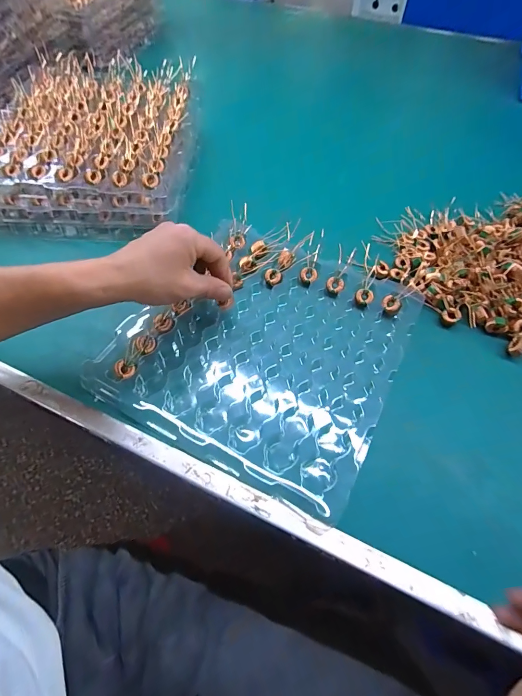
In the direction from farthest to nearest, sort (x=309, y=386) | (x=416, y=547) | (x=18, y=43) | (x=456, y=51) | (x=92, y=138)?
(x=456, y=51), (x=18, y=43), (x=92, y=138), (x=309, y=386), (x=416, y=547)

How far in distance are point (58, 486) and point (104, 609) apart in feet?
2.509

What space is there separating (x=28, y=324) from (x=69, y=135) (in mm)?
334

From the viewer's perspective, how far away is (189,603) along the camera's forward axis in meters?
0.348

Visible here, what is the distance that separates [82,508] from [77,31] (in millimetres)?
1107

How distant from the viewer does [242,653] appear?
0.321 m

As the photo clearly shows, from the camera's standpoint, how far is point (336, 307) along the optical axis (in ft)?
1.378

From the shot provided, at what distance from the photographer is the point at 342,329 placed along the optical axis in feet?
1.335

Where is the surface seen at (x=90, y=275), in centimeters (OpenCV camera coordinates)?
(-14.7, -6.3, 29.9)

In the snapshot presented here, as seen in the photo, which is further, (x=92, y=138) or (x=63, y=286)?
(x=92, y=138)

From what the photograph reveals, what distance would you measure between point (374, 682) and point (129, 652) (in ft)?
0.720

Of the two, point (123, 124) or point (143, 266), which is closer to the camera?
point (143, 266)

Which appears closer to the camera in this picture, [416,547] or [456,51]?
[416,547]

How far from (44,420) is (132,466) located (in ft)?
1.050

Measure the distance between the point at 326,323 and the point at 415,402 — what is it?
12.8 cm

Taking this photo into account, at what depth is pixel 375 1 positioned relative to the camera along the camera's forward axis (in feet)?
6.095

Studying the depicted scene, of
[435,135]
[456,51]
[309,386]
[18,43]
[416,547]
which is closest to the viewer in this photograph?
[416,547]

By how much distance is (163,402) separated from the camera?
34.4 centimetres

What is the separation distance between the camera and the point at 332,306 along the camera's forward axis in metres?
0.421

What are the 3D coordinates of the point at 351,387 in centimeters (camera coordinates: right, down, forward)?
(9.5, 4.1, 36.3)

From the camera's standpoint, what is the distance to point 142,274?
30.8 centimetres

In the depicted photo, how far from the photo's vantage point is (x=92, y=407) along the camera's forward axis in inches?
13.93

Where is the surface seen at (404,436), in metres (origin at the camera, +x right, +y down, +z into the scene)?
(0.146, 0.089, 0.353)
